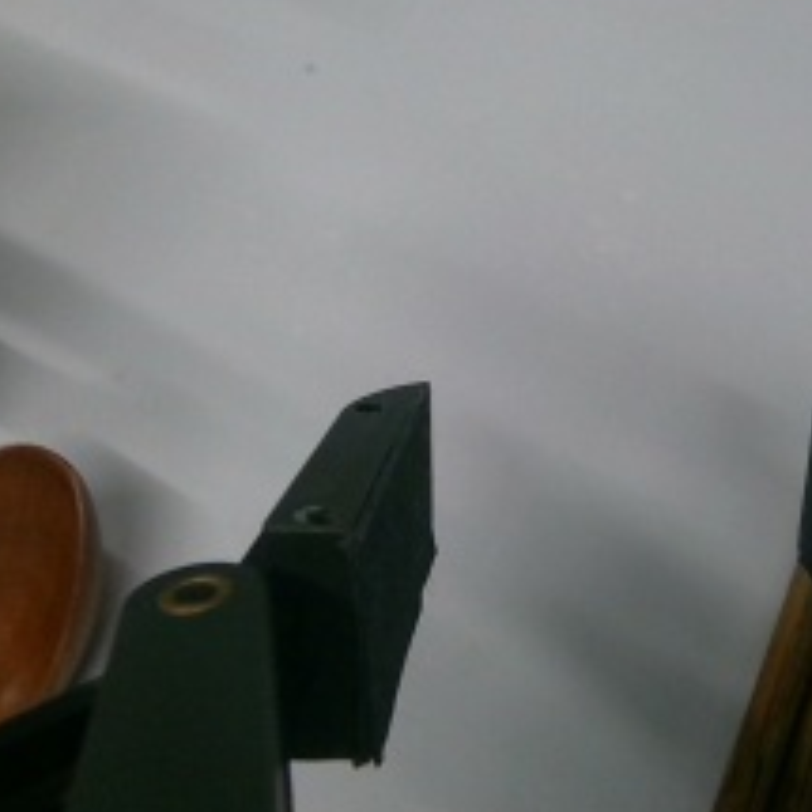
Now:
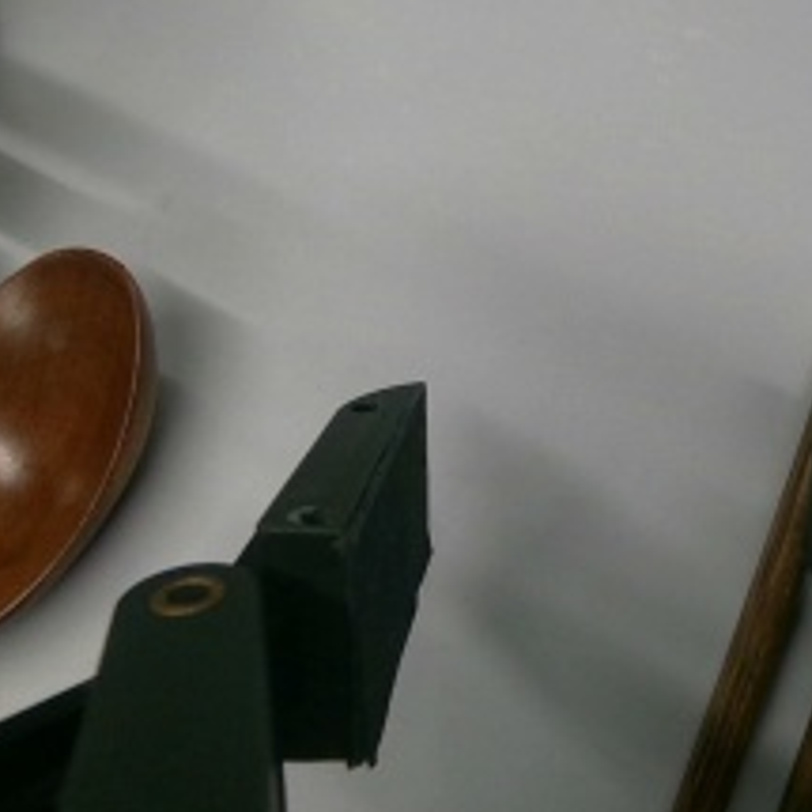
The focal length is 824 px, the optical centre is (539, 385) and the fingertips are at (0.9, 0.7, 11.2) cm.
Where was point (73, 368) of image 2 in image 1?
[21, 557]
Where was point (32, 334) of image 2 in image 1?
out of view
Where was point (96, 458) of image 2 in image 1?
[40, 653]
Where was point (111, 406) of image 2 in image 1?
[57, 594]
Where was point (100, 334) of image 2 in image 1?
[45, 525]
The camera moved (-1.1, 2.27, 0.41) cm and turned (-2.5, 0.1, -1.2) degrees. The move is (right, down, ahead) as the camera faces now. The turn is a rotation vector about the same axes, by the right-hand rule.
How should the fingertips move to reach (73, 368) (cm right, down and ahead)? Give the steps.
Same point in image 1: (21, 557)
Lens distortion: small
With the camera's turn undone = (21, 557) rotated by (2.5, -0.1, 1.2) degrees = (20, 509)
Parallax in y = 509 - 368 = 141 px
Pixels from centre = 509 - 385 = 124 px
Depth = (focal length * move down - pixels from centre * move ahead) / parallax = (824 * 2.27 - 124 * 0.41) / 141 = (1870.48 - 50.84) / 141 = 1819.64 / 141 = 12.9 cm
Right of the camera = (x - centre x) * depth / focal length = (73 - 539) * 12.9 / 824 = -7.3 cm
Down from the camera = (y - centre y) * depth / focal length = (368 - 385) * 12.9 / 824 = -0.3 cm
Offset = (right, down, depth) - fingertips = (-7.3, -0.3, 12.9) - (0.9, 0.7, 11.2) = (-8.2, -1.0, 1.7) cm
Between the fingers? no
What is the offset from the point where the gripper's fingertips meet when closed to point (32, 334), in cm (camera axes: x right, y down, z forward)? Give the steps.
Same point in image 1: out of view, so can't triangulate
Estimated depth ≈ 12.7 cm
Right of the camera = (x - centre x) * depth / focal length = (32 - 539) * 12.7 / 824 = -7.8 cm
Down from the camera = (y - centre y) * depth / focal length = (334 - 385) * 12.7 / 824 = -0.8 cm
Offset = (right, down, depth) - fingertips = (-7.8, -0.8, 12.7) - (0.9, 0.7, 11.2) = (-8.7, -1.5, 1.5) cm
Between the fingers? no
